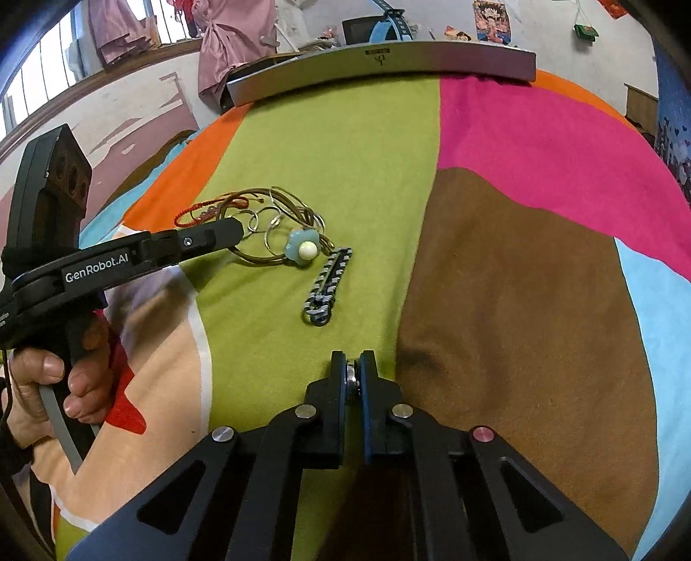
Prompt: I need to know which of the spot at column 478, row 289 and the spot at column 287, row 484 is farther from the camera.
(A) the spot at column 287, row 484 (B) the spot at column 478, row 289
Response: (B)

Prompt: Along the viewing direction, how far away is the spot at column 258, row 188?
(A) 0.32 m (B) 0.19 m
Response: (B)

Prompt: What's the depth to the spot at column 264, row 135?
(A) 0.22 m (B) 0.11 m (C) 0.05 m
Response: (A)

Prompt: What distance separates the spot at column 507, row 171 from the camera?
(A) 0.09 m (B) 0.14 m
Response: (B)

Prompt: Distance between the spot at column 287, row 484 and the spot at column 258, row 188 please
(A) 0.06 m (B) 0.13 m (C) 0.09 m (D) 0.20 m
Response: (D)

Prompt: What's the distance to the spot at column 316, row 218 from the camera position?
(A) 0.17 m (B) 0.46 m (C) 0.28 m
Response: (A)

